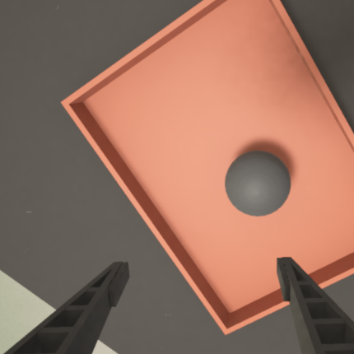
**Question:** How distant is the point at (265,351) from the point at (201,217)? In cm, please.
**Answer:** It's about 19.6 centimetres.

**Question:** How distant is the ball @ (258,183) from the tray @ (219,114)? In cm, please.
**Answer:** It's about 9.6 centimetres.

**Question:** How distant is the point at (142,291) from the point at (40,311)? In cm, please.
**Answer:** It's about 109.3 centimetres.

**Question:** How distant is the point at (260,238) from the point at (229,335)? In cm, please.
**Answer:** It's about 14.1 centimetres.

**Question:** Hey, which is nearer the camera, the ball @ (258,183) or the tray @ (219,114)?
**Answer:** Looks like the ball.

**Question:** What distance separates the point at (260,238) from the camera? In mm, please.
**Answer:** Roughly 424 millimetres from the viewpoint.

